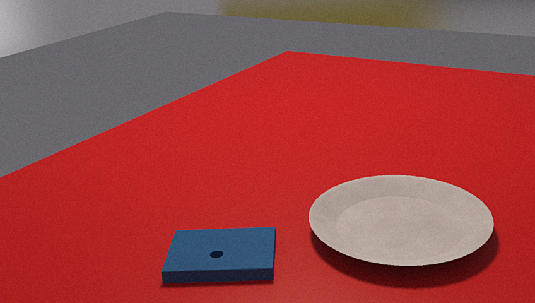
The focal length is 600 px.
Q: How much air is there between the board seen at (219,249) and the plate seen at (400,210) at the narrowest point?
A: 3.2 centimetres
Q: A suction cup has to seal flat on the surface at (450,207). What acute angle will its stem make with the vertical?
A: 25 degrees
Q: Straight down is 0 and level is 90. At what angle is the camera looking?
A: 67 degrees
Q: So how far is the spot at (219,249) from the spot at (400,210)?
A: 18.3 centimetres
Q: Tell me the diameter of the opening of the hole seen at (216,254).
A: 1.2 centimetres
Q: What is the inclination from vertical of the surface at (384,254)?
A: 89 degrees
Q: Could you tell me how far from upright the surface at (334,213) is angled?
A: 64 degrees
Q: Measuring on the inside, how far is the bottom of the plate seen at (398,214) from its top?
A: 1.2 centimetres
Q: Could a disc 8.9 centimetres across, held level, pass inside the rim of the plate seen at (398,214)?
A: Yes
